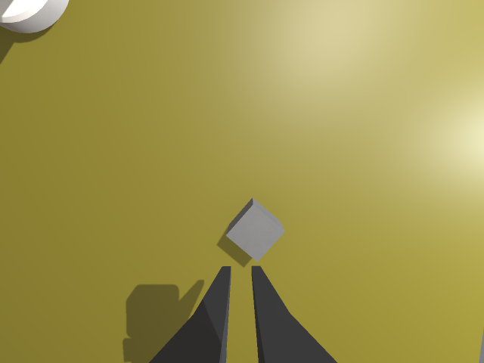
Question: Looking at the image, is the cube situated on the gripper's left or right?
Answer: right

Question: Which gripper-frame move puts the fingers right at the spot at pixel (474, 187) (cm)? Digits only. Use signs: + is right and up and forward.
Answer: 21.6, 3.7, 8.2

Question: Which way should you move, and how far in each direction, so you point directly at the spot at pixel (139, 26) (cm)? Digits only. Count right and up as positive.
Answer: -9.1, 18.2

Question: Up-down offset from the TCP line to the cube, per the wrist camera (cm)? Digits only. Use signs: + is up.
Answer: 0.6

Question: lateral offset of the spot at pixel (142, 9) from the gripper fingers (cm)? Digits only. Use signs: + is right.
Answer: -8.8

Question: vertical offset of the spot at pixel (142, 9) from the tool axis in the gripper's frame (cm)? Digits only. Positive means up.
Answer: 19.6

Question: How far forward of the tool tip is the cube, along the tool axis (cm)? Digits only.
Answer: 5.5

